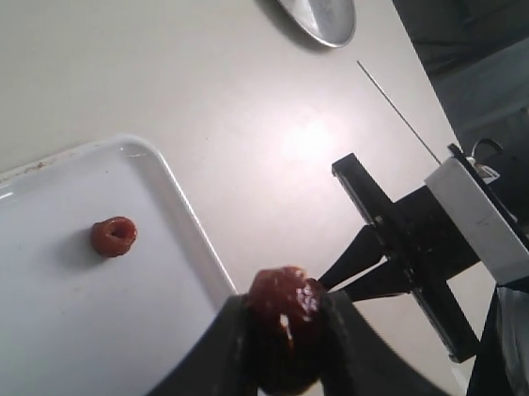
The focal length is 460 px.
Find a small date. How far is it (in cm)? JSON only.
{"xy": [115, 236], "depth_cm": 30.1}
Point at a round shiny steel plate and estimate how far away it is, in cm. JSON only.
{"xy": [320, 17], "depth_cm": 61.1}
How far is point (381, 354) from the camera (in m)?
0.09
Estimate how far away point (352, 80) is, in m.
0.63
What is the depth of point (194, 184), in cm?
38.1
